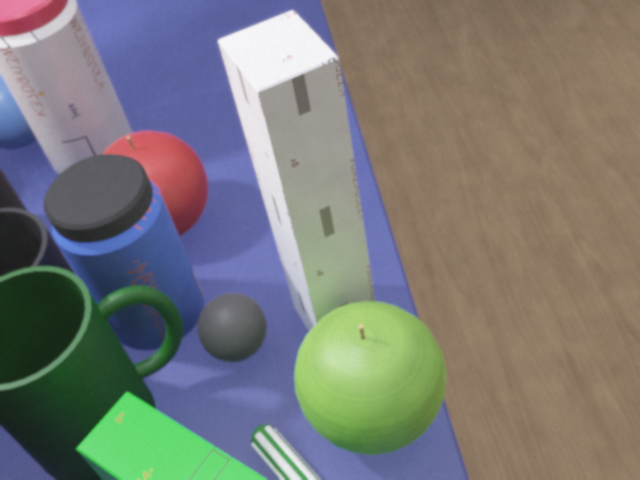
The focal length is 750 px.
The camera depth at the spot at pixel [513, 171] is 66.8 inches.
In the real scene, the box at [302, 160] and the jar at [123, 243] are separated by 4.9 inches, point to point.
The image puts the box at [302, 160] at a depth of 13.7 inches.
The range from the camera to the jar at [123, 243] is 16.2 inches.
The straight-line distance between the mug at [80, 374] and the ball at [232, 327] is 3.9 inches.
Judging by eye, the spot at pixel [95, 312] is 15.1 inches from the camera.
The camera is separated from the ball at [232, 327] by 17.5 inches.
